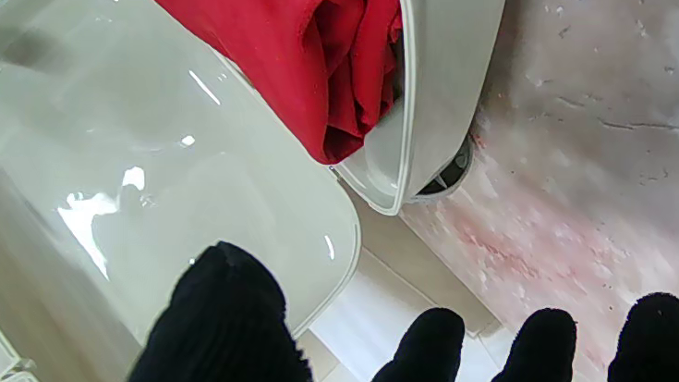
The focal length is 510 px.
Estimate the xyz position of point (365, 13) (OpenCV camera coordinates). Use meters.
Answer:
(0.010, -0.063, 0.186)

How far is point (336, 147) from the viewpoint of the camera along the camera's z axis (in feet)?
0.842

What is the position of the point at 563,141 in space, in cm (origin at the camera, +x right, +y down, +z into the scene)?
(9.7, -2.2, 20.7)

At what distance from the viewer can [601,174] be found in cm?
19.8

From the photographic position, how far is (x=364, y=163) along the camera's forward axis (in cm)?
26.7

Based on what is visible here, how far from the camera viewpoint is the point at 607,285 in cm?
24.2

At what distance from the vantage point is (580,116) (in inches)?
7.49

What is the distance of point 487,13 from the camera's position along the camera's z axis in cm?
15.5

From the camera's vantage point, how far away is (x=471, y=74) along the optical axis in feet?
0.591

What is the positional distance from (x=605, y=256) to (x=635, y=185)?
0.057 metres

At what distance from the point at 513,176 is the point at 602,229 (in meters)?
0.056

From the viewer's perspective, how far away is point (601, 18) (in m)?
0.158

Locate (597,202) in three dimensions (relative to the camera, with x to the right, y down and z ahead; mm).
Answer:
(115, 4, 211)

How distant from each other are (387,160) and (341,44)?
72mm

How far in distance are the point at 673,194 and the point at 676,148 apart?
22mm

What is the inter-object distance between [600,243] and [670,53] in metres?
0.110

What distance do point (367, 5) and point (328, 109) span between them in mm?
58

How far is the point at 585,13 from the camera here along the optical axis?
6.35 inches
